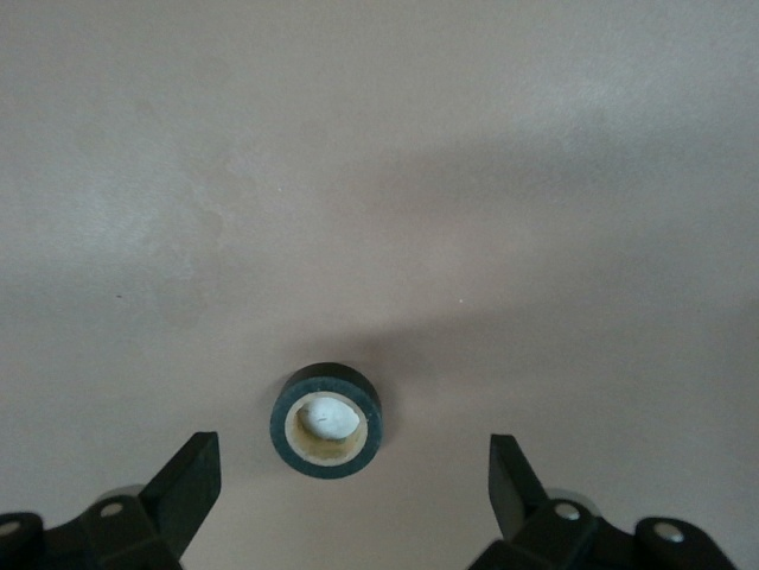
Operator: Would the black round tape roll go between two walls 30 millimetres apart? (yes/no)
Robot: no
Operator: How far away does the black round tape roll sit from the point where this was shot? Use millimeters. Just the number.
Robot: 234
